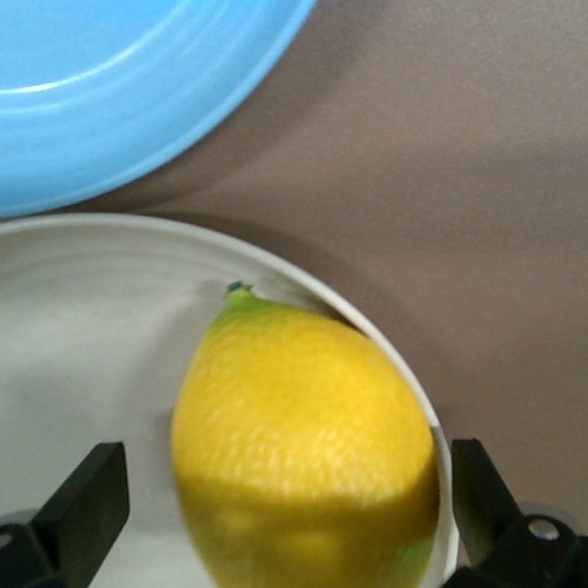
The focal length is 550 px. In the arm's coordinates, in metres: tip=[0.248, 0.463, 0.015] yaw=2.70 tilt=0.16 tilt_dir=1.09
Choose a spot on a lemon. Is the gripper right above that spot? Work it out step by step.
Lemon: pixel (303, 453)
Going straight down, the gripper lands at: (291, 448)
Gap right in the image ≈ 0.006 m
Gap up in the image ≈ 0.025 m
Image right, in the arm's axes = (cos(yaw), sin(yaw)) = (cos(2.70), sin(2.70)) = (-0.904, 0.427)
Image up, in the arm's axes = (-sin(yaw), cos(yaw)) = (-0.427, -0.904)
Move = gap right · image right + gap up · image up = 0.006 · (-0.904, 0.427) + 0.025 · (-0.427, -0.904) = (-0.016, -0.020) m
New position = tip + move = (0.248, 0.463) + (-0.016, -0.020) = (0.232, 0.443) m
Length of the move = √((-0.016)² + (-0.020)²) = 0.026 m
Lined up (within 0.02 m)? 0.026 ≥ 0.02, so no
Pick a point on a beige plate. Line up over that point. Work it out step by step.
Beige plate: pixel (24, 346)
Going straight down, the gripper lands at: (291, 448)
Gap right in the image ≈ -0.084 m
Gap up in the image ≈ 0.027 m
Image right, in the arm's axes = (cos(yaw), sin(yaw)) = (cos(2.70), sin(2.70)) = (-0.904, 0.427)
Image up, in the arm's axes = (-sin(yaw), cos(yaw)) = (-0.427, -0.904)
Move = gap right · image right + gap up · image up = -0.084 · (-0.904, 0.427) + 0.027 · (-0.427, -0.904) = (0.064, -0.060) m
New position = tip + move = (0.248, 0.463) + (0.064, -0.060) = (0.312, 0.403) m
Length of the move = √(0.064² + (-0.060)²) = 0.088 m
Lined up before moving (within 0.02 m)? 0.088 ≥ 0.02, so no
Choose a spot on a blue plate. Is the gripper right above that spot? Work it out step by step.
Blue plate: pixel (82, 44)
Going straight down, the gripper lands at: (291, 448)
Gap right in the image ≈ -0.056 m
Gap up in the image ≈ 0.115 m
Image right, in the arm's axes = (cos(yaw), sin(yaw)) = (cos(2.70), sin(2.70)) = (-0.904, 0.427)
Image up, in the arm's axes = (-sin(yaw), cos(yaw)) = (-0.427, -0.904)
Move = gap right · image right + gap up · image up = -0.056 · (-0.904, 0.427) + 0.115 · (-0.427, -0.904) = (0.002, -0.128) m
New position = tip + move = (0.248, 0.463) + (0.002, -0.128) = (0.250, 0.335) m
Length of the move = √(0.002² + (-0.128)²) = 0.128 m
Lined up (within 0.02 m)? 0.128 ≥ 0.02, so no
